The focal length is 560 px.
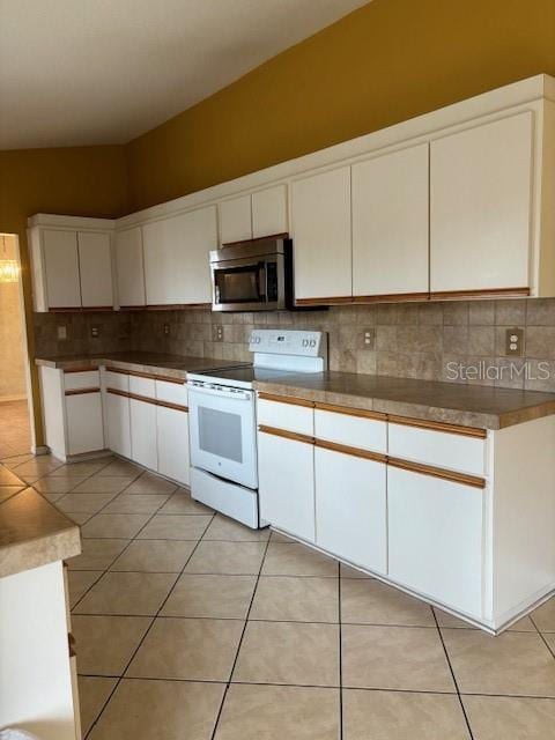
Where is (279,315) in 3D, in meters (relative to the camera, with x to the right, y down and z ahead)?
(0.01, -0.38, 3.88)

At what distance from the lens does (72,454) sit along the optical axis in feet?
16.1

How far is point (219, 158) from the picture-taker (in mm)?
4332

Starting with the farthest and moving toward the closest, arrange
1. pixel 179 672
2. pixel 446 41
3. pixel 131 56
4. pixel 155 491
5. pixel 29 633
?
pixel 155 491 → pixel 131 56 → pixel 446 41 → pixel 179 672 → pixel 29 633

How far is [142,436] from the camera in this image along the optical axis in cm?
447

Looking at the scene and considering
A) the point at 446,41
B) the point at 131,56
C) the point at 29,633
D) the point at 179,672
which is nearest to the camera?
the point at 29,633

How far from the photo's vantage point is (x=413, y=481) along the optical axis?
2.35 metres

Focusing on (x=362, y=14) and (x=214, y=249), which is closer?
(x=362, y=14)

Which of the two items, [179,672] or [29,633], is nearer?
[29,633]

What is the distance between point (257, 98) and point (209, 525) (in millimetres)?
2877

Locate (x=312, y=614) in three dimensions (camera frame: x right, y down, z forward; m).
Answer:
(0.15, 1.05, 2.41)

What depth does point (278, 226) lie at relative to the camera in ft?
11.0

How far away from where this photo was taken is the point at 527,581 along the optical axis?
2.31m

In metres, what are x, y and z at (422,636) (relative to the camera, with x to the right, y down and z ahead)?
(0.58, 1.06, 2.23)

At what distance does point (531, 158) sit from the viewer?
2.13 meters

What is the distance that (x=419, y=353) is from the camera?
294 cm

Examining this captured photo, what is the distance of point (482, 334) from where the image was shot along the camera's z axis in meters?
2.65

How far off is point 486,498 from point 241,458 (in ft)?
5.20

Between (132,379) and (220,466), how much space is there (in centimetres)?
140

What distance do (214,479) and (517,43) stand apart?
9.17ft

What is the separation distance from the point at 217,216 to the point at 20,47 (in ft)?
4.79

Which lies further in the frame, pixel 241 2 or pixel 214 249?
pixel 214 249

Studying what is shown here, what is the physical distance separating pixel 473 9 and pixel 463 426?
192 cm
